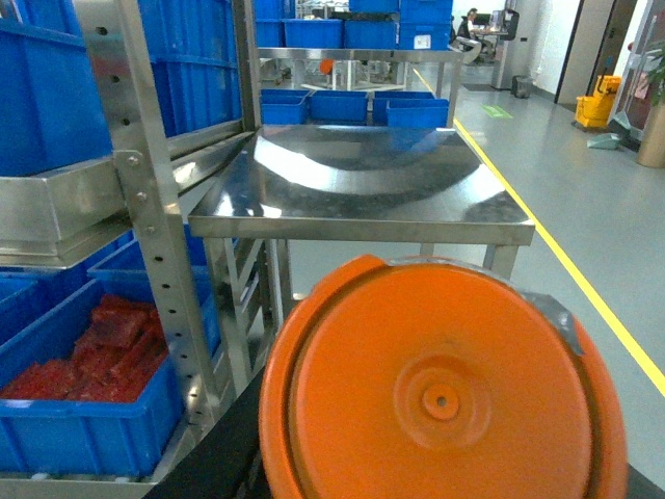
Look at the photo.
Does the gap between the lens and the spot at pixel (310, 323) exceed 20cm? No
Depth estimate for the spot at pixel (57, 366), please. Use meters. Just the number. 0.846
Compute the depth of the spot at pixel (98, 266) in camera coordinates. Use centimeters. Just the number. 112.7
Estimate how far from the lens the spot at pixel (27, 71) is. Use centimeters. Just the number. 49.7
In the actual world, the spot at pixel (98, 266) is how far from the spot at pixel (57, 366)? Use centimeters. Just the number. 35.4
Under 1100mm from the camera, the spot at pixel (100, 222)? Yes
